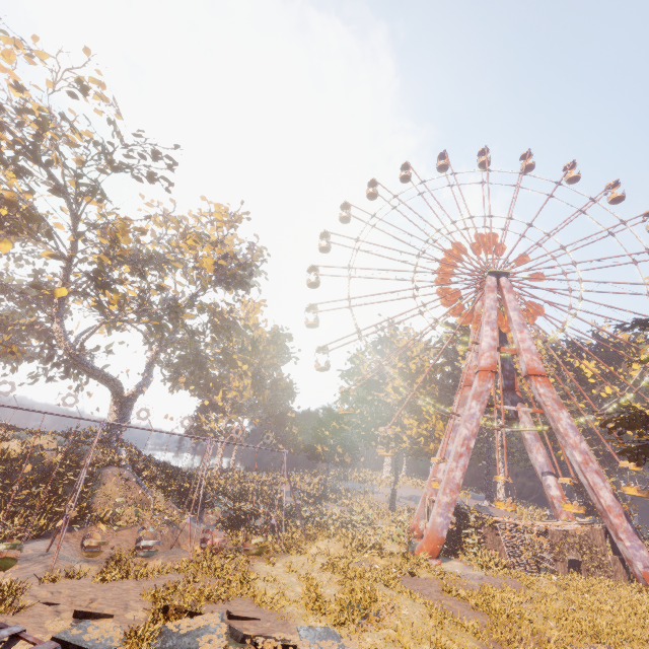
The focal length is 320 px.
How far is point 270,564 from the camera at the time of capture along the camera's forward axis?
18.6 meters

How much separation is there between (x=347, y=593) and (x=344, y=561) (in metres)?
5.83

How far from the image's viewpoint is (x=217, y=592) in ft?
43.4

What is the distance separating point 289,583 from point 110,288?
21.0 m

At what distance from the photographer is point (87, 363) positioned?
26.2 meters

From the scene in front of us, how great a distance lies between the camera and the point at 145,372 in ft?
111

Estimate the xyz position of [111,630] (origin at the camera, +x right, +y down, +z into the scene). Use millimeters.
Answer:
(-6558, 9392, 9969)

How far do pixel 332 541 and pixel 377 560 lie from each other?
326cm

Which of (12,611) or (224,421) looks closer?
(12,611)

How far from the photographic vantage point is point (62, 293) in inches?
902

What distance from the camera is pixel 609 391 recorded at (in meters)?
46.7

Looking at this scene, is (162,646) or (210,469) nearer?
(162,646)

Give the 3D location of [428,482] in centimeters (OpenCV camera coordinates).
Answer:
(1056, 1602, 3297)

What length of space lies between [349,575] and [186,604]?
8.12 m

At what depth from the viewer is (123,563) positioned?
15.5 meters

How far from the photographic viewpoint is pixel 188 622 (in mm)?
10703

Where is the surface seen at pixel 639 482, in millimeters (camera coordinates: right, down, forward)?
(62525, 31313, 64438)

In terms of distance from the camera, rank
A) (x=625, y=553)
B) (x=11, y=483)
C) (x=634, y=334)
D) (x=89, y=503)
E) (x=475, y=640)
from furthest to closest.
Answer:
1. (x=634, y=334)
2. (x=625, y=553)
3. (x=89, y=503)
4. (x=11, y=483)
5. (x=475, y=640)

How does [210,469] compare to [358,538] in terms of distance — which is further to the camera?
[210,469]

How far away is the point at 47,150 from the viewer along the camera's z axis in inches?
781

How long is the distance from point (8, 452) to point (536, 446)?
42849mm

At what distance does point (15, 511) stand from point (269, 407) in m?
43.5

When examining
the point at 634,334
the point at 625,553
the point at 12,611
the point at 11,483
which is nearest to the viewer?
the point at 12,611
